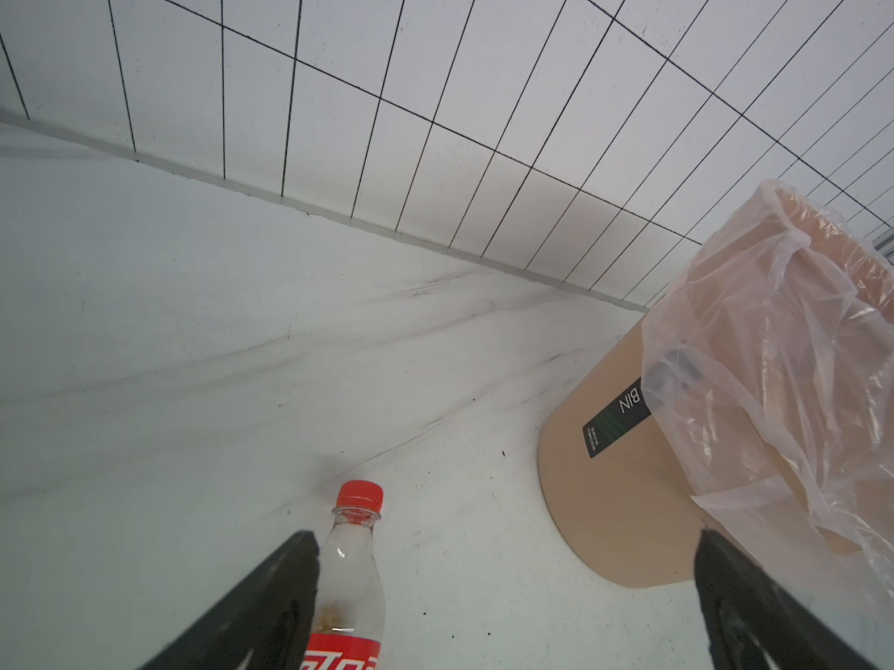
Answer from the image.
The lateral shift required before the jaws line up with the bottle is 79mm to the left.
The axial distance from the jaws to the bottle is 65mm.
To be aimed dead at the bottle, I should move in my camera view down.
